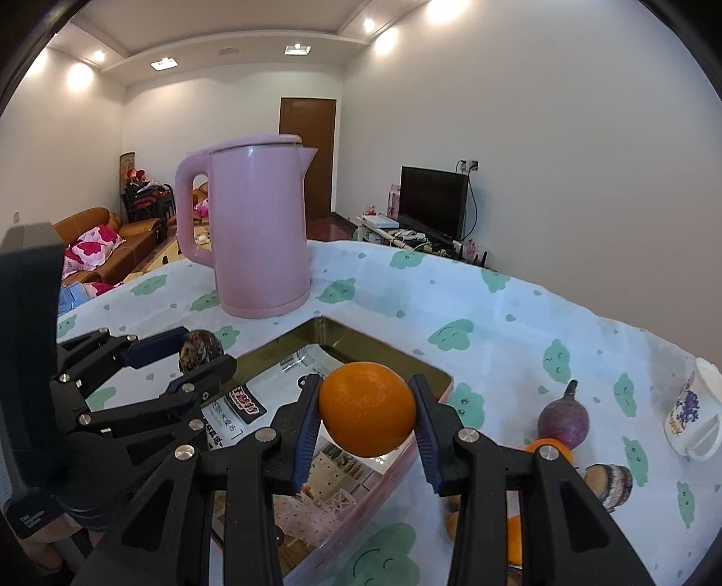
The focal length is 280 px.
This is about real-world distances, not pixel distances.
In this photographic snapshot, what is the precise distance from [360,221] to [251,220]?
221.6cm

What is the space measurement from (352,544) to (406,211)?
2.245m

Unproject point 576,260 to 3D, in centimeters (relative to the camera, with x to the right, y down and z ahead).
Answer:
(100.9, -24.2, 102.8)

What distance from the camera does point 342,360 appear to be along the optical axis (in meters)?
0.282

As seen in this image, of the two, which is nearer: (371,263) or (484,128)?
(371,263)

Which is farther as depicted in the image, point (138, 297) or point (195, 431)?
point (138, 297)

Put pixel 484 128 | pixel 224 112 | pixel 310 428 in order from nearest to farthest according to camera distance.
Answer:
1. pixel 310 428
2. pixel 484 128
3. pixel 224 112

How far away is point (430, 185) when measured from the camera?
1.787 m

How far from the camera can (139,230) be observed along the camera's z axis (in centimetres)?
232.0

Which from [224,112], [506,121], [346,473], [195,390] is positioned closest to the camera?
[195,390]

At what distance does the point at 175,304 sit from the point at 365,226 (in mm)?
2117

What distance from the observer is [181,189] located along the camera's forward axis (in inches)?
11.22

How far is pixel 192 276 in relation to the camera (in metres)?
0.400

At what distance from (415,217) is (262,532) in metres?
2.159

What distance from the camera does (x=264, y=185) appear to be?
27.7 cm

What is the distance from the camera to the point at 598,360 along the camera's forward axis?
263 millimetres

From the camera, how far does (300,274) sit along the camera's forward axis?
36.5 cm

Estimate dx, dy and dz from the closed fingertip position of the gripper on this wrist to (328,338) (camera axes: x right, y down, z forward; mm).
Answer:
(-39, -8, 153)

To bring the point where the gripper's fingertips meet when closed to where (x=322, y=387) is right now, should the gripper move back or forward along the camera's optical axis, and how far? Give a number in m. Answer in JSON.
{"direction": "back", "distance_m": 0.022}

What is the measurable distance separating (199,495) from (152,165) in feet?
15.424

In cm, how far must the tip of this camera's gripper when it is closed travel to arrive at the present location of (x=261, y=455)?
6.9

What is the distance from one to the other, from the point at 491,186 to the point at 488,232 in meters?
0.292

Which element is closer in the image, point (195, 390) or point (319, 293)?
point (195, 390)

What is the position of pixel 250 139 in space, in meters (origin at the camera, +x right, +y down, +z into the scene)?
(-0.126, -0.189, 0.244)

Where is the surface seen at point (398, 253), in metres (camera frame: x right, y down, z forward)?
(0.051, -0.088, 0.415)

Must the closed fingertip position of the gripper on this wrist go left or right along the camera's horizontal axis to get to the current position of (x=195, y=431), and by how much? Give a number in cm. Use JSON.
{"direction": "left", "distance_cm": 7.4}

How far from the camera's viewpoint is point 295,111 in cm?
329.7
